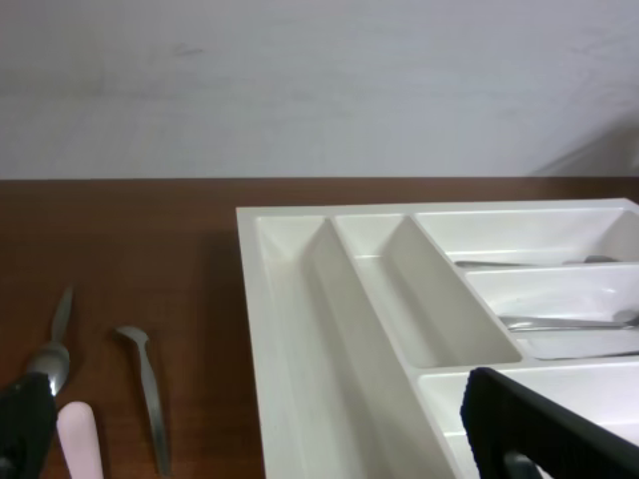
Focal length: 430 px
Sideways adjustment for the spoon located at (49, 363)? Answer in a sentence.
It comes to 0.15 m to the left.
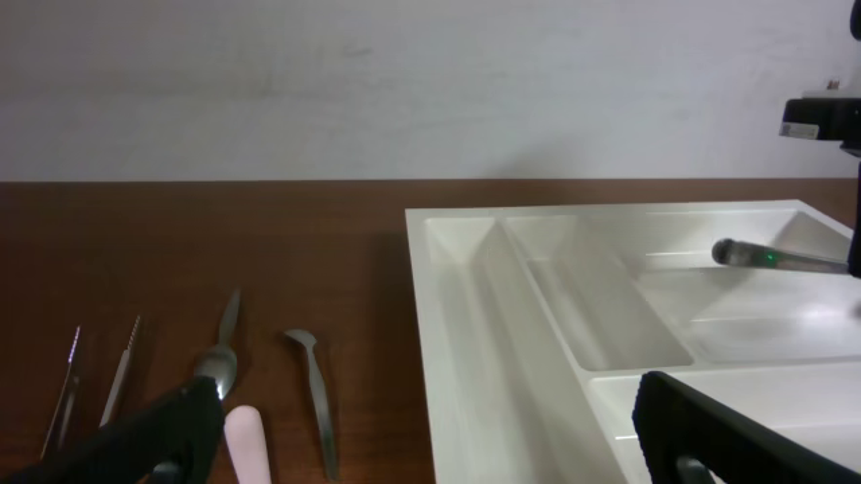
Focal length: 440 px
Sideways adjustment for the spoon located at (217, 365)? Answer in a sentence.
It comes to 0.15 m to the left.
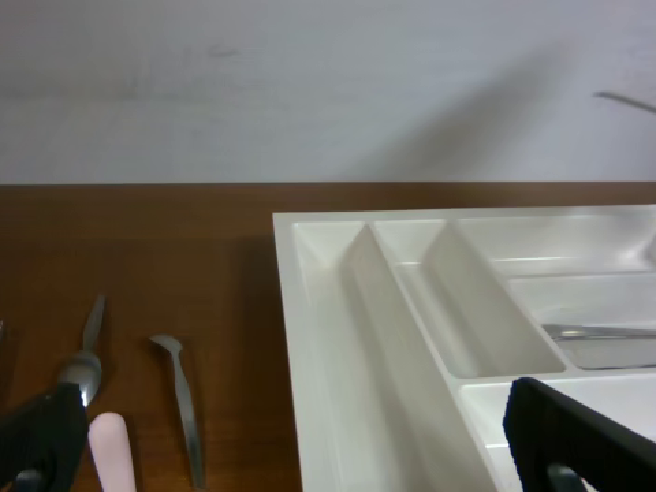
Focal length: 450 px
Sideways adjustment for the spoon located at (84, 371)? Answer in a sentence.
It comes to 0.15 m to the left.
